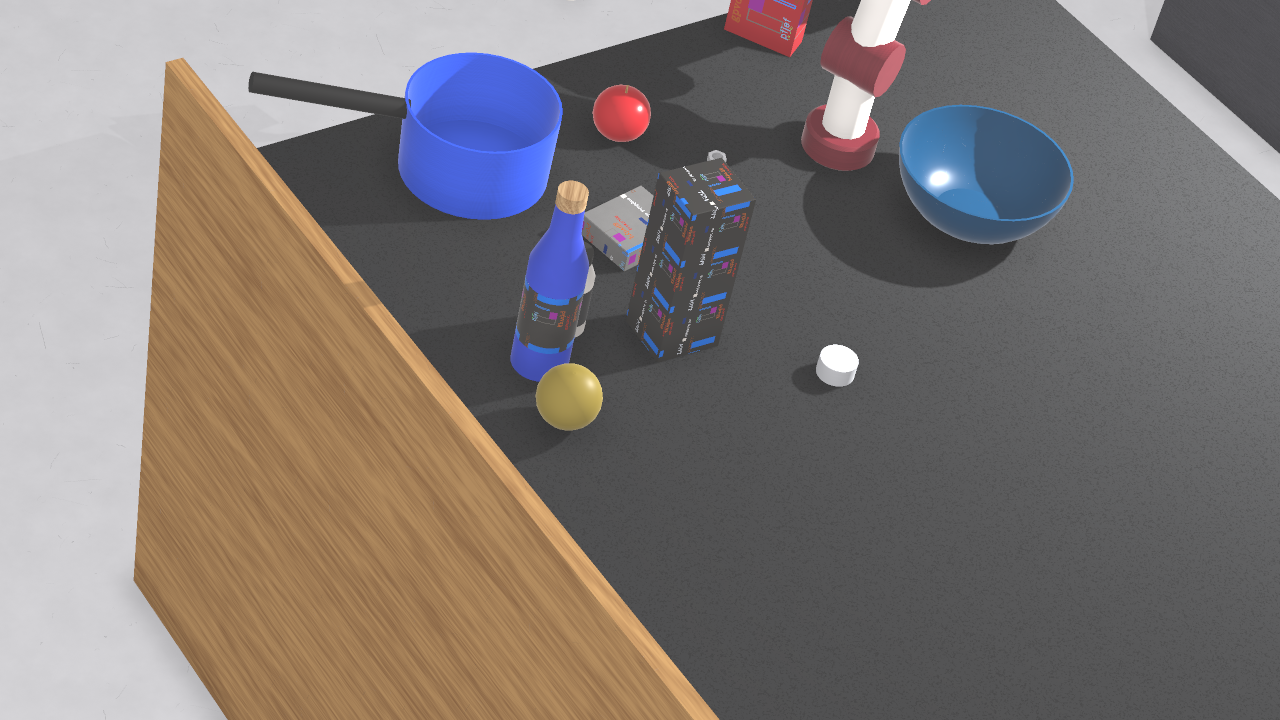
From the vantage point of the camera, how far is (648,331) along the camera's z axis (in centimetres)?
282.5

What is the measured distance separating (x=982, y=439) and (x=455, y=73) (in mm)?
704

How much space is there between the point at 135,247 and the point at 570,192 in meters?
1.320

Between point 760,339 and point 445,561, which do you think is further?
point 760,339

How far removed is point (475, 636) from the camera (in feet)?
8.572

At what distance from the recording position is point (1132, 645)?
2653 mm

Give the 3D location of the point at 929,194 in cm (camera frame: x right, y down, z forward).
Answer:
(31.5, -18.0, 297.5)

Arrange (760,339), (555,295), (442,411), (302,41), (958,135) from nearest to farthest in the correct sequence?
(442,411) < (555,295) < (760,339) < (958,135) < (302,41)

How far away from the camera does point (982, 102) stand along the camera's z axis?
3242mm

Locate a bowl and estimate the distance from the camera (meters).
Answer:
(983, 173), 3.121 meters

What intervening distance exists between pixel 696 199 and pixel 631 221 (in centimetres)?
24.3

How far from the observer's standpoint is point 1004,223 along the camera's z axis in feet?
9.733

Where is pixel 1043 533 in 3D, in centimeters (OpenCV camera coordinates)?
(40.4, 17.4, 274.2)

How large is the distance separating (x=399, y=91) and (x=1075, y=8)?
3.946ft

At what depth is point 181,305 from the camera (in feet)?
9.762

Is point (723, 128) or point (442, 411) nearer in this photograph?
point (442, 411)

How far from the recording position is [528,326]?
273.4 cm

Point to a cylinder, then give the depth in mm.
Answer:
[837, 365], 2836 mm

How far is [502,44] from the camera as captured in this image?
13.992 ft
